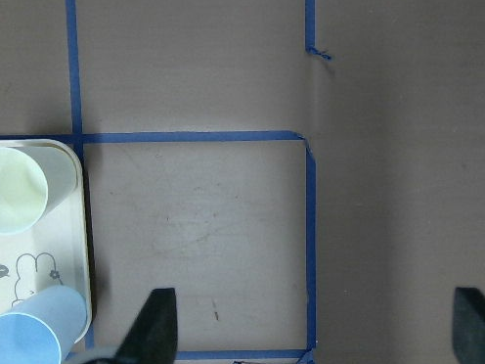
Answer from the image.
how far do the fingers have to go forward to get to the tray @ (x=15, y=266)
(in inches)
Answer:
12.2
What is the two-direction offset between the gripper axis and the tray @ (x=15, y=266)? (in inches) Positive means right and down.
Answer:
-11.9, 4.7
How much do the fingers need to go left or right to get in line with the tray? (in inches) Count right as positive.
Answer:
-11.9
